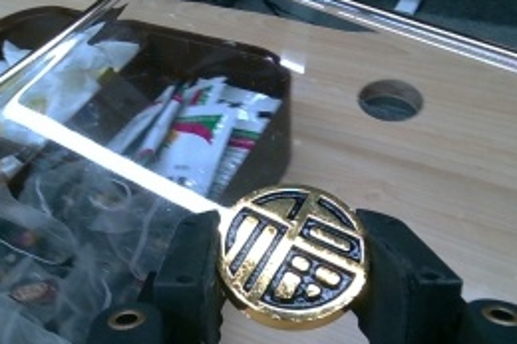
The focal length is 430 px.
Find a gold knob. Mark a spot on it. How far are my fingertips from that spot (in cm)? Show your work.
Where the fingertips would meet: pixel (283, 237), depth ≈ 11.2 cm
Gold knob: pixel (293, 251), depth ≈ 9.0 cm
Ahead = object depth − fingertip depth = 9.0 − 11.2 = -2.2 cm
Right of the fingertips ≈ 0.0 cm
Down from the fingertips ≈ 0.2 cm
Distance = √(ahead² + right² + down²) = √((-2.2)² + 0.0² + 0.2²) = 2.2 cm
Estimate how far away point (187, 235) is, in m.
0.089
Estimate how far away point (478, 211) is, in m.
0.271
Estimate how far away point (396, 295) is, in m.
0.076
